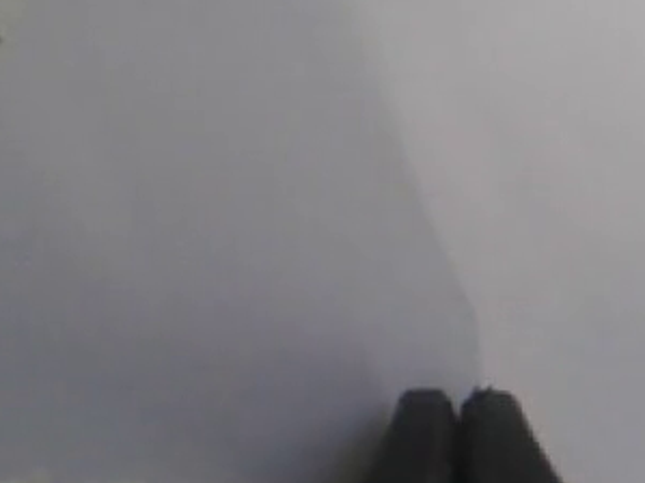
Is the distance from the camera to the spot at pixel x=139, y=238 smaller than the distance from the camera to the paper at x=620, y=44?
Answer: yep
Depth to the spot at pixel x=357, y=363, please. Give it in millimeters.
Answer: 122 mm
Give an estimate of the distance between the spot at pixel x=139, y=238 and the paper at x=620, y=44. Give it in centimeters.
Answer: 6.5 cm
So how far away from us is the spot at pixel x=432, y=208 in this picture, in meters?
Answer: 0.122 m
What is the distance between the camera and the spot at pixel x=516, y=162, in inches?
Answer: 5.0 in
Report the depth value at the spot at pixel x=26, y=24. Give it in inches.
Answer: 3.9 in
